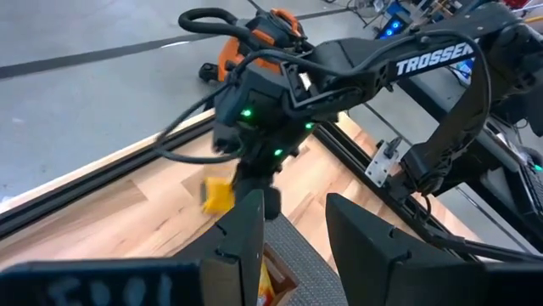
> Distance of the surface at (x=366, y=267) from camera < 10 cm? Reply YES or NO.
YES
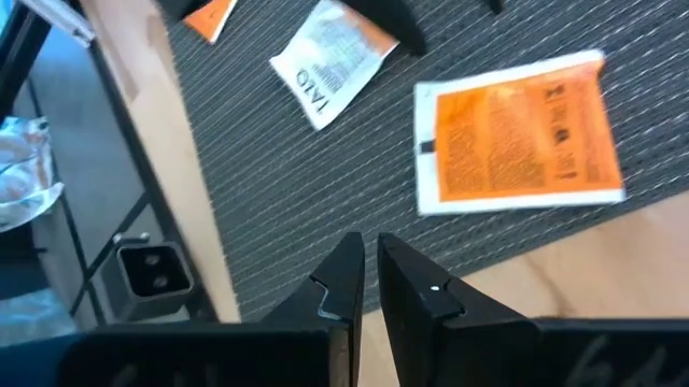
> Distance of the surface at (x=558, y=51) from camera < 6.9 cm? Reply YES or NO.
NO
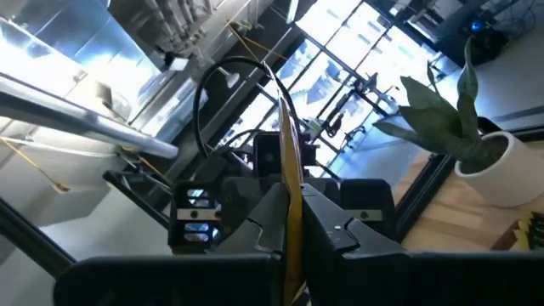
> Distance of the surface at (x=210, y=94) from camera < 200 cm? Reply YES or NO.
NO
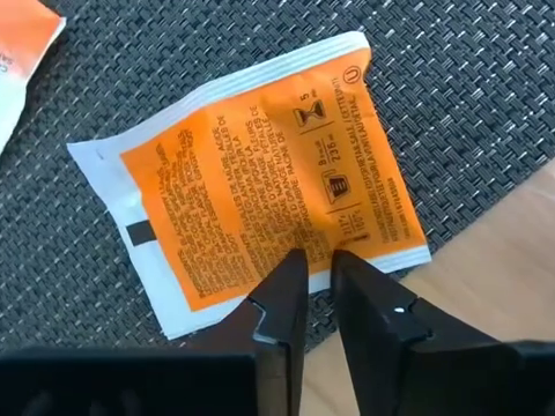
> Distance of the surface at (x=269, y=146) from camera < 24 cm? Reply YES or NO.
YES
